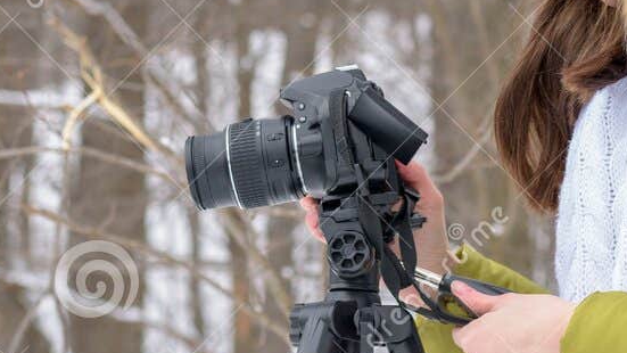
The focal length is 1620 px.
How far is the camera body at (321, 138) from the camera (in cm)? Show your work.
Edge pixels: (194, 202), (392, 103)
Actual size ≈ 26.5 cm
Size in pixels = √((392 − 194)² + (202 − 103)²) = 221 px
Depth = focal length × actual size ÷ size in pixels = 1620 × 26.5 ÷ 221 = 194.3 cm
